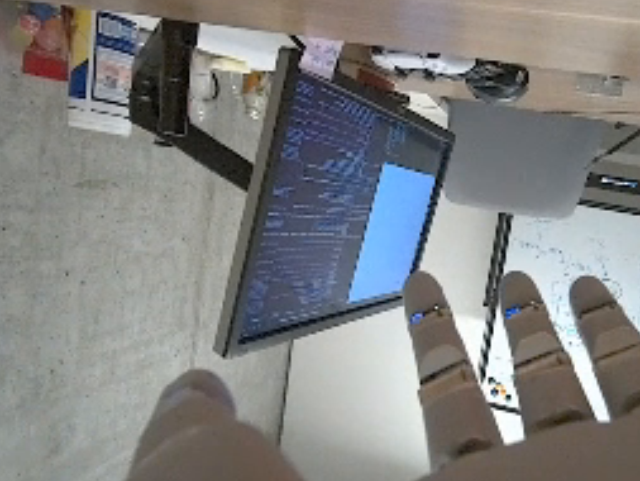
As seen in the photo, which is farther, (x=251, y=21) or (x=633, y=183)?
(x=633, y=183)

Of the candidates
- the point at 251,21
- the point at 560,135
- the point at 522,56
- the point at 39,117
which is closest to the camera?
the point at 522,56

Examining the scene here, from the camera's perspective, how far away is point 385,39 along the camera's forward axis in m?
0.584

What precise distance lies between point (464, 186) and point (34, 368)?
118.1 centimetres

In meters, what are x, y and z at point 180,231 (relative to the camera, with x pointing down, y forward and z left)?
(-0.018, 1.789, 0.392)

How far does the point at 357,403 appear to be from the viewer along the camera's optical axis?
2499 millimetres

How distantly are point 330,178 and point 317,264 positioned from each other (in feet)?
0.414

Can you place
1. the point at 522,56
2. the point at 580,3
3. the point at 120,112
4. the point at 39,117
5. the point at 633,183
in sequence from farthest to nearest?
the point at 633,183 > the point at 39,117 > the point at 120,112 > the point at 522,56 > the point at 580,3

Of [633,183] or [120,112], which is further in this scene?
[633,183]

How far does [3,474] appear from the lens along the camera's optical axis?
134.2 cm

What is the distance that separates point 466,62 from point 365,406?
1.893 m

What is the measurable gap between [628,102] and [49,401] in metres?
1.393

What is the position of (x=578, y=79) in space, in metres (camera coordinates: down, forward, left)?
(-0.229, 0.823, -0.401)

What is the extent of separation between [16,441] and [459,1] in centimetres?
132.8

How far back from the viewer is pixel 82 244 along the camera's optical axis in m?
1.451

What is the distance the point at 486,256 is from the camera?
2.136m

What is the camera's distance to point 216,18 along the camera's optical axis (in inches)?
26.03

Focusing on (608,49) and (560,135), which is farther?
(560,135)

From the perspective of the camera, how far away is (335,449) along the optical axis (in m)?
2.549

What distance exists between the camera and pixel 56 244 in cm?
138.1

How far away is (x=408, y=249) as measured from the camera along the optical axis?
3.940 feet

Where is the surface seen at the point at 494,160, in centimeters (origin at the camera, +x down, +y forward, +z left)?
(-22.0, 163.4, -53.2)

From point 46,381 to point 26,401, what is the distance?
2.34 inches
